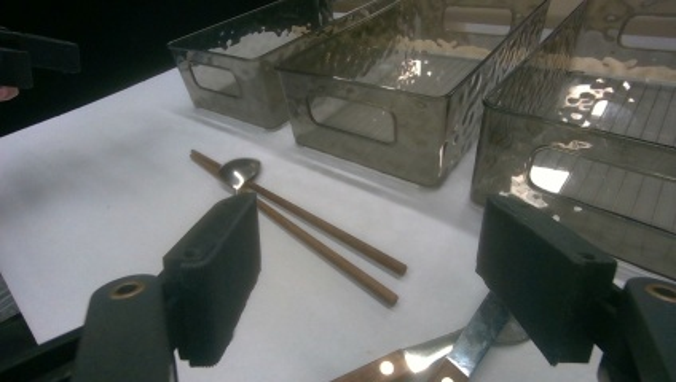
i need the depth for point 498,171
A. 80.0 cm B. 153.8 cm C. 41.6 cm D. 21.6 cm
D
What is the distance between point 649,89 and point 498,171, measured point to point?
A. 12.8 cm B. 24.6 cm
B
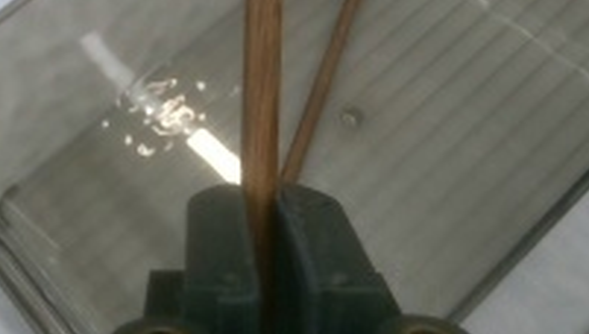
i need the depth for point 405,115
A. 25.7 cm B. 43.5 cm
A
What is the distance between point 57,86 and point 98,268, measured point to point?
A. 6.9 cm B. 4.3 cm
A
